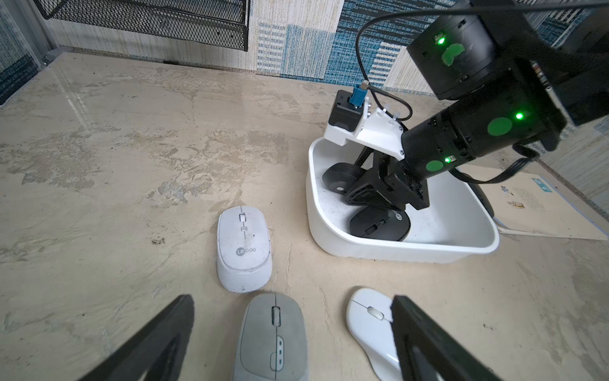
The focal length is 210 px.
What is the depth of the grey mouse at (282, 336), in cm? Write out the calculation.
Actual size ≈ 5.7 cm
Endpoints: (239, 336), (306, 336)
Size in pixels = 306 − 239 = 67 px
Distance from the camera = focal length × actual size ÷ size in pixels = 210 × 5.7 ÷ 67 = 17.9 cm
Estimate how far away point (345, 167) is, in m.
0.291
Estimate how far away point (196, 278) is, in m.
0.221
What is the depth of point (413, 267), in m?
0.278
